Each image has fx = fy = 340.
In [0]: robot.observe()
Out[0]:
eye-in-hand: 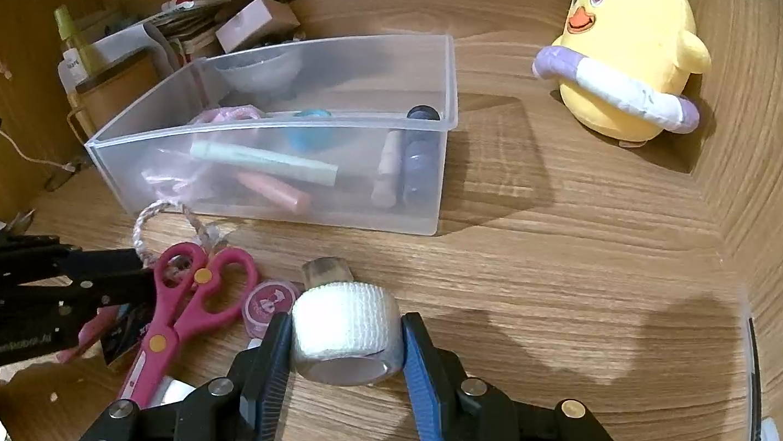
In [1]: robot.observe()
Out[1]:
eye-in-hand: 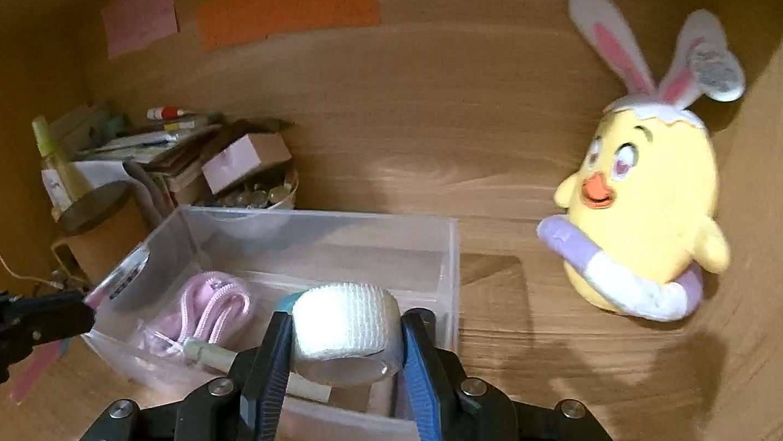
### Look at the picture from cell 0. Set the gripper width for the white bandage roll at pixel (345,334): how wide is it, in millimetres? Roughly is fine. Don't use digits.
thirty-five millimetres

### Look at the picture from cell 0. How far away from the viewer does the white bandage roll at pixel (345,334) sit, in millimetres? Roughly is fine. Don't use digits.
ninety-nine millimetres

